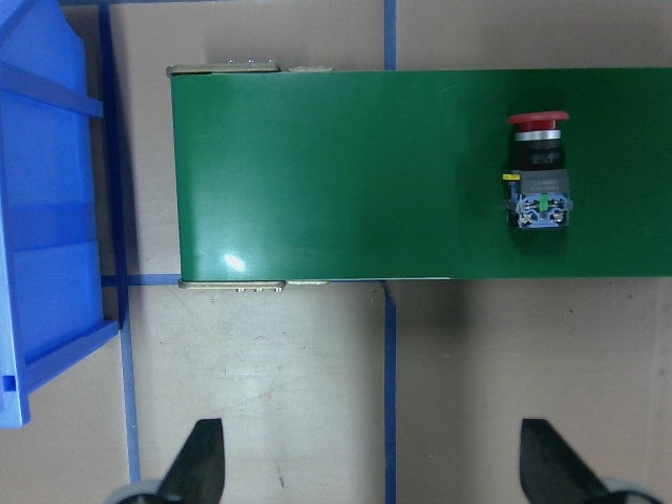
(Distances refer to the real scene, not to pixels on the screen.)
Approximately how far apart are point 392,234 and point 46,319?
25.6 cm

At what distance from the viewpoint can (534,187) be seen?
333mm

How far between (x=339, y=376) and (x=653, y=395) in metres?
0.29

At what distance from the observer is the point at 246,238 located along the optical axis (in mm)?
360

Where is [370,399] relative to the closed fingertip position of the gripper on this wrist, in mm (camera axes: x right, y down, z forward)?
(16, 76, 286)

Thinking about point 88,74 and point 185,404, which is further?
point 185,404

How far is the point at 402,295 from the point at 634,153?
0.21 m

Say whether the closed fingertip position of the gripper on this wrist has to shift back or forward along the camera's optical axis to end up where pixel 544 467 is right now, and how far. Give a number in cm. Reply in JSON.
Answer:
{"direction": "back", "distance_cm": 3.2}

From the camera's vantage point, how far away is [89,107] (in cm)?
39.2

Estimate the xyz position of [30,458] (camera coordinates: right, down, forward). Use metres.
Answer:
(-0.290, 0.193, 0.456)

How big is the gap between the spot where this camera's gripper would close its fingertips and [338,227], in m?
0.21

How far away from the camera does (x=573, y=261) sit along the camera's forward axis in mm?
359

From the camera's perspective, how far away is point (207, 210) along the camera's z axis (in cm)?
35.8

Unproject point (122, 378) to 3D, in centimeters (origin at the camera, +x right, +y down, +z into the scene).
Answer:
(-19.8, 11.4, 44.6)

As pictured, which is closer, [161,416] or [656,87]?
[656,87]

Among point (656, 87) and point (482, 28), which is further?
point (482, 28)

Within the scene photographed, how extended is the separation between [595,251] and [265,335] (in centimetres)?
27.9

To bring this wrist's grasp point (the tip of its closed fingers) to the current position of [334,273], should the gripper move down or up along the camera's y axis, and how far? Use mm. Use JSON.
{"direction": "up", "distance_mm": 43}

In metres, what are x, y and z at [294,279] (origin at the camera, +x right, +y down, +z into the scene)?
(-0.033, 0.019, 0.363)

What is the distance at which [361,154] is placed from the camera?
353 mm

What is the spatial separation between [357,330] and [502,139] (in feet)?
0.66

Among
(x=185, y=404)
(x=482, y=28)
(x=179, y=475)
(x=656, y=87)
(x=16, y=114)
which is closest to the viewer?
(x=179, y=475)

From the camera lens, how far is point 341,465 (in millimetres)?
455

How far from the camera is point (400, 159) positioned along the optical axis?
1.159 ft

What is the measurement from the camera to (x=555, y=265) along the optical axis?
0.36 m

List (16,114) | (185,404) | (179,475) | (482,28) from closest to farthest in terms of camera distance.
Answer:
(179,475) → (16,114) → (482,28) → (185,404)

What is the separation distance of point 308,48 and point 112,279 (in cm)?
26.5
